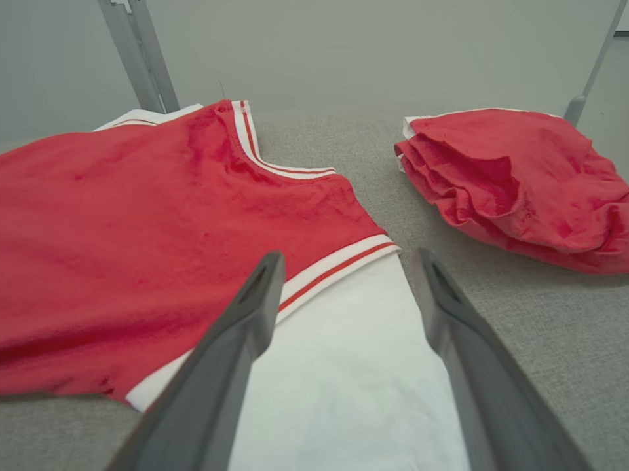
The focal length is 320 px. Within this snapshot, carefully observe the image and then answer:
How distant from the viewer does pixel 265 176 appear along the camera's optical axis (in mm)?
257

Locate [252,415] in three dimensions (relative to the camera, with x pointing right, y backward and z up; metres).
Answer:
(-0.027, -0.142, -0.078)

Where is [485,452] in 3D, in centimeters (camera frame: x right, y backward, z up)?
(3.1, -5.7, -4.0)

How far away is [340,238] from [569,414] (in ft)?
0.475

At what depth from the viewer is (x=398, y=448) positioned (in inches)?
5.20

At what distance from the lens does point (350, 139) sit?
0.329m

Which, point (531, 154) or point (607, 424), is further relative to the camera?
point (531, 154)

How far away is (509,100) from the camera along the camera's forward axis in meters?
0.741

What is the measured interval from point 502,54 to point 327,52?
15.37 inches

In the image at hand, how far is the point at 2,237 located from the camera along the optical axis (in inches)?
7.78

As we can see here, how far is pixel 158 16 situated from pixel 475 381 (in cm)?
75.2

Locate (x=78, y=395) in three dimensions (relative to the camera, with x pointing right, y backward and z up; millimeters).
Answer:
(-110, -153, -75)

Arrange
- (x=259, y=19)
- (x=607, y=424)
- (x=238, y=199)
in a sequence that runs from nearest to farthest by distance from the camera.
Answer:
(x=607, y=424) < (x=238, y=199) < (x=259, y=19)

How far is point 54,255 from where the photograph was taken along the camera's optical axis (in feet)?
0.626

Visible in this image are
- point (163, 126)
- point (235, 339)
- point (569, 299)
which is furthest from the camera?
point (163, 126)

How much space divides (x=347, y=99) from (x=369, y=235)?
58.9cm

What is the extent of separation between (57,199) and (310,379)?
212 mm

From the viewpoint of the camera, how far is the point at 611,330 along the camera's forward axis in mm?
163

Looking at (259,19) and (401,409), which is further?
(259,19)

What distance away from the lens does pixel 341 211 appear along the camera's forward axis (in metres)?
0.222

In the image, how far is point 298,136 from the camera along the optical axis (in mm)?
338

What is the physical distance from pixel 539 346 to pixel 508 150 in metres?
0.119

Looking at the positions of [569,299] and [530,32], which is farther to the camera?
[530,32]
